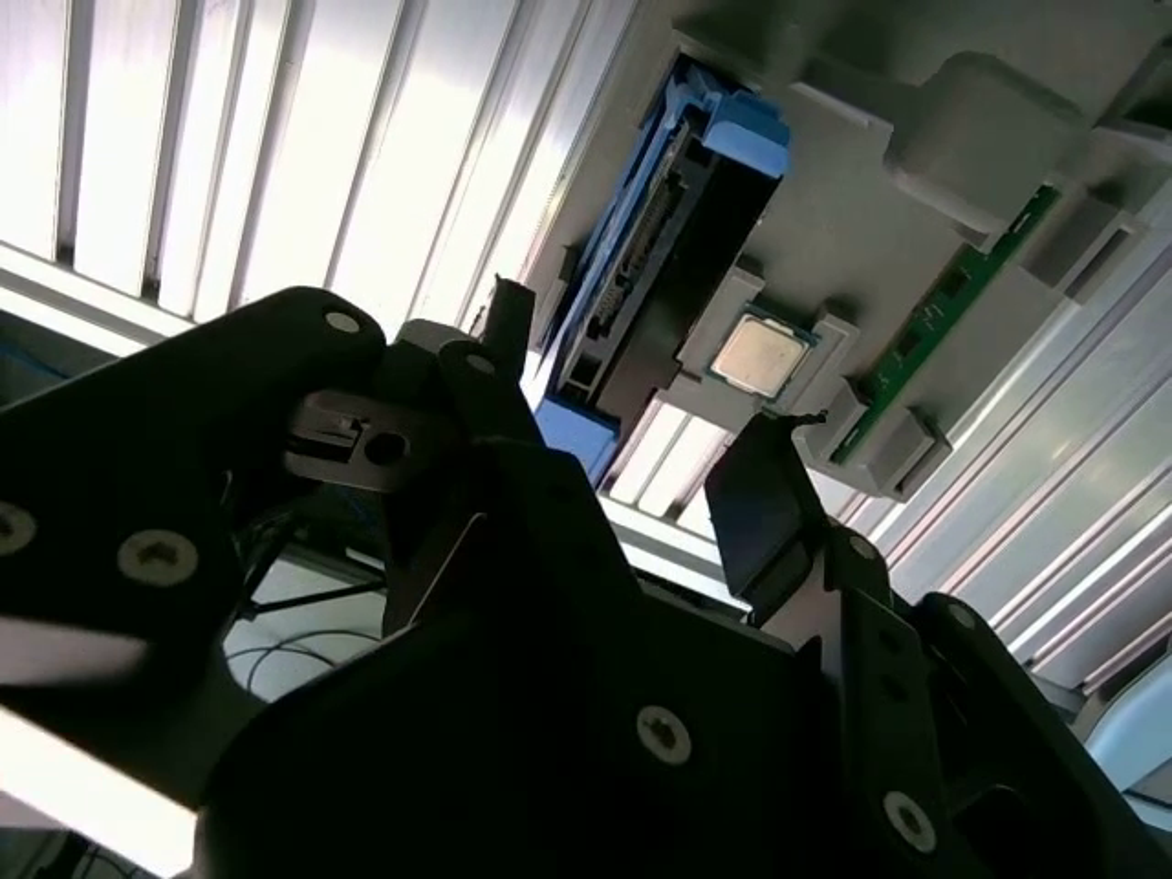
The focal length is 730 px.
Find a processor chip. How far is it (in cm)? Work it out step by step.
Pixel: (762, 352)
Endpoints: (739, 389), (780, 324)
Apparent span = sqrt((780 - 739)^2 + (389 - 324)^2) = 77 px
Real span ≈ 3.3 cm
Depth = focal length * real span / apparent span = 730 * 3.3 / 77 = 31.3 cm
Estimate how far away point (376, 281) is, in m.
0.324
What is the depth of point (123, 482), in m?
0.066
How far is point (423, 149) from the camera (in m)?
0.292
